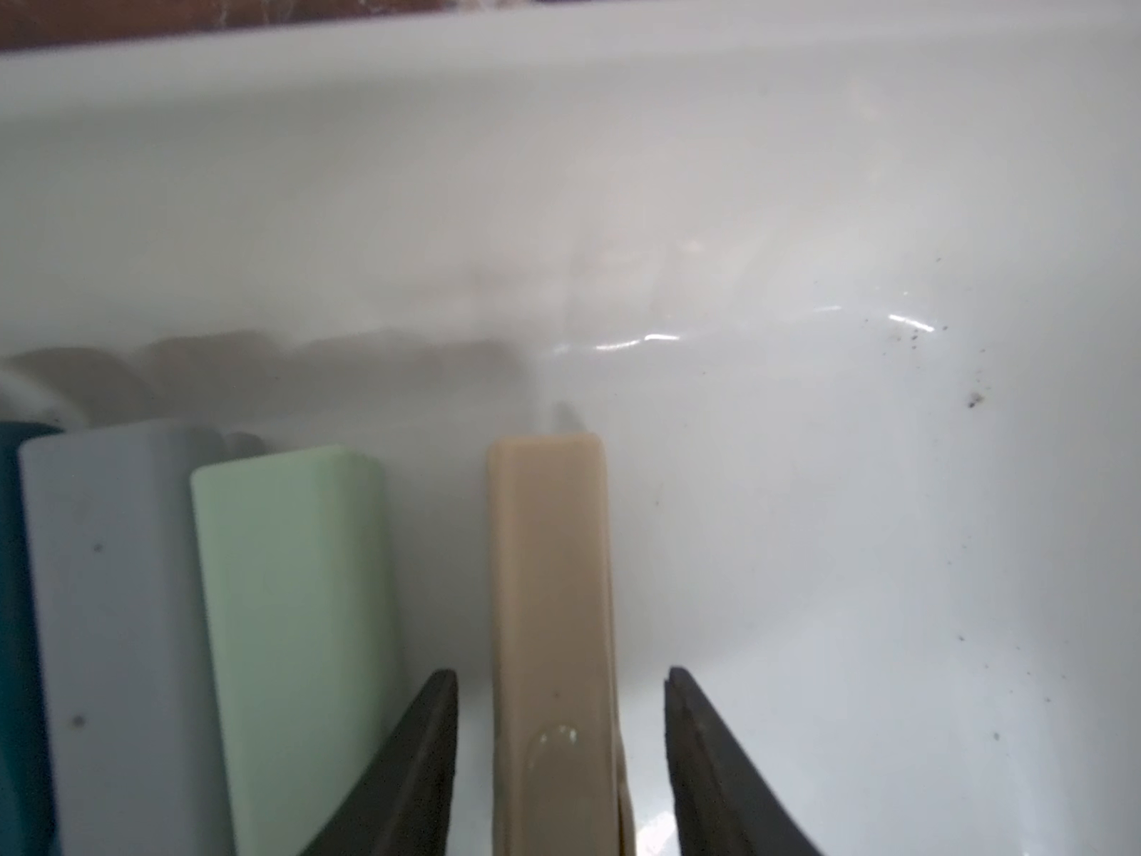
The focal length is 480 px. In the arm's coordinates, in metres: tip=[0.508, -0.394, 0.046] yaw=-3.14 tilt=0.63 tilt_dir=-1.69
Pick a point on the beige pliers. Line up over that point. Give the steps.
Beige pliers: at (553, 576)
Spot straight below the gripper: (559, 695)
Offset right in the image: about -0.002 m
Offset up in the image: about 0.023 m
Image right, in the arm's axes = (cos(yaw), sin(yaw)) = (cos(-3.14), sin(-3.14)) = (-1.000, -0.002)
Image up, in the arm's axes = (-sin(yaw), cos(yaw)) = (0.002, -1.000)
Move = offset right * image right + offset up * image up = -0.002 * (-1.000, -0.002) + 0.023 * (0.002, -1.000) = (0.002, -0.023) m
Goal = tip + move = (0.508, -0.394) + (0.002, -0.023) = (0.510, -0.417) m
Distance to move = sqrt(0.002^2 + (-0.023)^2) = 0.023 m
Lined up before moving (within 0.02 m)? 0.023 >= 0.02, so no
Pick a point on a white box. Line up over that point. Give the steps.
White box: at (767, 222)
Spot straight below the gripper: (559, 695)
Offset right in the image: about 0.051 m
Offset up in the image: about 0.097 m
Image right, in the arm's axes = (cos(yaw), sin(yaw)) = (cos(-3.14), sin(-3.14)) = (-1.000, -0.002)
Image up, in the arm's axes = (-sin(yaw), cos(yaw)) = (0.002, -1.000)
Move = offset right * image right + offset up * image up = 0.051 * (-1.000, -0.002) + 0.097 * (0.002, -1.000) = (-0.051, -0.097) m
Goal = tip + move = (0.508, -0.394) + (-0.051, -0.097) = (0.457, -0.491) m
Distance to move = sqrt((-0.051)^2 + (-0.097)^2) = 0.110 m
Lined up before moving (within 0.02 m)? 0.110 >= 0.02, so no
